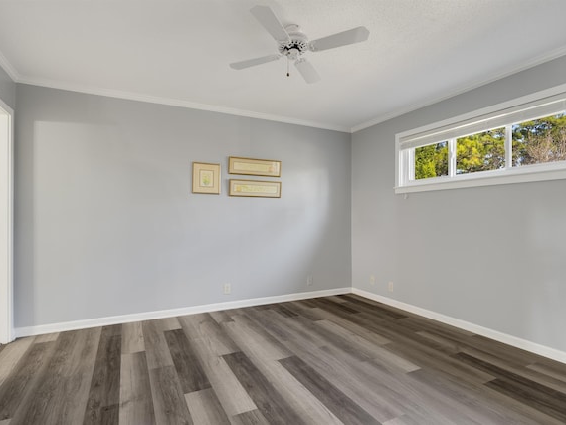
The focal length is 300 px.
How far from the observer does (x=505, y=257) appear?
2.85 m

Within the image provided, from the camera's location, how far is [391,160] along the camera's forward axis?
13.3 ft

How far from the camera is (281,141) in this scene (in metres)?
4.25

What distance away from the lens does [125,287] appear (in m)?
3.35

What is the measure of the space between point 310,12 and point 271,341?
2.76m

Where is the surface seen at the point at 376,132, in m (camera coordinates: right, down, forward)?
(1.36, -1.15, 4.32)

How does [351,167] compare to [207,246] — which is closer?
[207,246]

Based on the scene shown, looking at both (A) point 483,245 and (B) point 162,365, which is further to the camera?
(A) point 483,245

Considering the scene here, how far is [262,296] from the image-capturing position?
4080mm

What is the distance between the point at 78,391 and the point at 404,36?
11.5 ft

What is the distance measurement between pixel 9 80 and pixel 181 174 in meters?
1.78

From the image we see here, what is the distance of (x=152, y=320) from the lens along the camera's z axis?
11.1ft

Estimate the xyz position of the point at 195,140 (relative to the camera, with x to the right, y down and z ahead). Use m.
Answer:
(-1.09, -0.89, 3.71)

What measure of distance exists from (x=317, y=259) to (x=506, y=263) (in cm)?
231

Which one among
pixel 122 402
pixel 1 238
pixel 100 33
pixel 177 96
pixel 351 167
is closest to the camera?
pixel 122 402

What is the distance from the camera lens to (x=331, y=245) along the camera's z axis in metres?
4.61

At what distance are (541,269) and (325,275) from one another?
101 inches

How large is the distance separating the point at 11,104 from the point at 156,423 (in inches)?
125

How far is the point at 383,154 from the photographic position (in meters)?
4.19

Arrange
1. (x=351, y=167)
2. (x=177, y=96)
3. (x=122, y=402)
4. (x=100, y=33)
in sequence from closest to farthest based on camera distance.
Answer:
(x=122, y=402)
(x=100, y=33)
(x=177, y=96)
(x=351, y=167)

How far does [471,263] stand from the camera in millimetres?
3125

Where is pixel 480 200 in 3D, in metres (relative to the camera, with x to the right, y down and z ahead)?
(2.03, -0.12, 3.06)

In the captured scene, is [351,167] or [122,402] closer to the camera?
[122,402]
